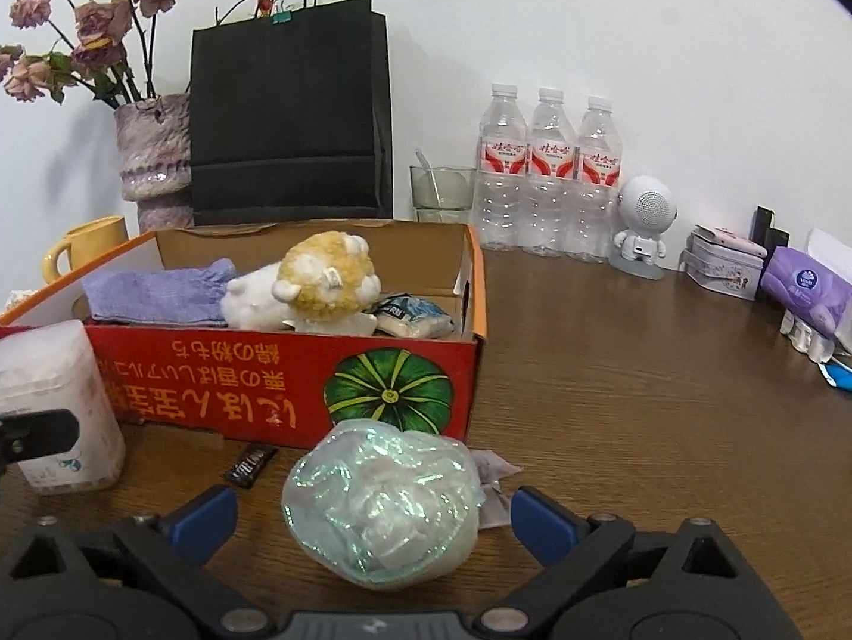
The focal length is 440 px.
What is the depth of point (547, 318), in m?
0.378
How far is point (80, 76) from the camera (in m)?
0.416
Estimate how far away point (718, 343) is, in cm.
34.2
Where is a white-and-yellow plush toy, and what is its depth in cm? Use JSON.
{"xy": [327, 278], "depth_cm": 24.9}
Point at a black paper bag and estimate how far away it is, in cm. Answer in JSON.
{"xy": [291, 107], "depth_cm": 44.7}
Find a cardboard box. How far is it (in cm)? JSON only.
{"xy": [254, 386], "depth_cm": 21.2}
